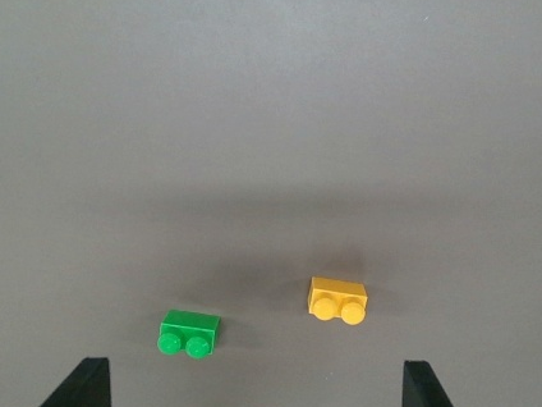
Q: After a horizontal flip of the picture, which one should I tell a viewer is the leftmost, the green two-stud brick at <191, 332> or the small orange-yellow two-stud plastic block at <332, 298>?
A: the small orange-yellow two-stud plastic block
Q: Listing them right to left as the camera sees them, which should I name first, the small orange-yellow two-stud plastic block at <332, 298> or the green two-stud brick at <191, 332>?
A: the small orange-yellow two-stud plastic block
